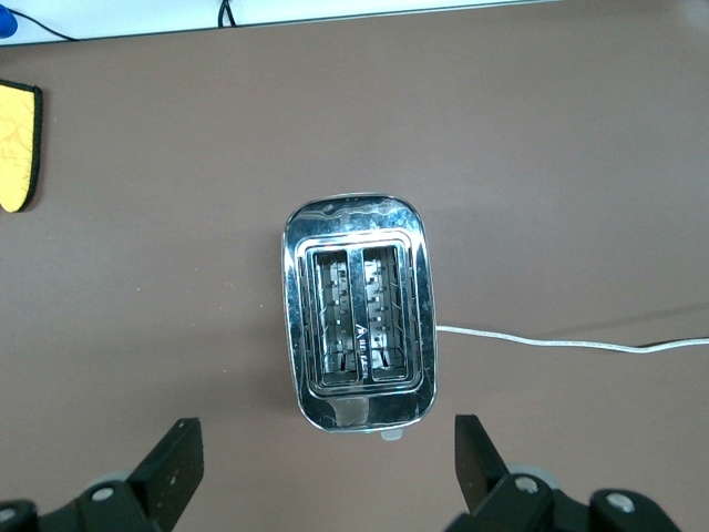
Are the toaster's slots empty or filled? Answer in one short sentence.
Both of the toaster's slots look empty.
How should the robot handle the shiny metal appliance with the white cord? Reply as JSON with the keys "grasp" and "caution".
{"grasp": "Hold it by the outer sides of its body, keeping the fingers out of the slots", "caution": "Make sure it is cool, and avoid pulling or snagging the cord"}
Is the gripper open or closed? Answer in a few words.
It is open.
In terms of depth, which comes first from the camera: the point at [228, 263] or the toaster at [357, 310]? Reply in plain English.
Pretty sure it's the toaster at [357, 310].
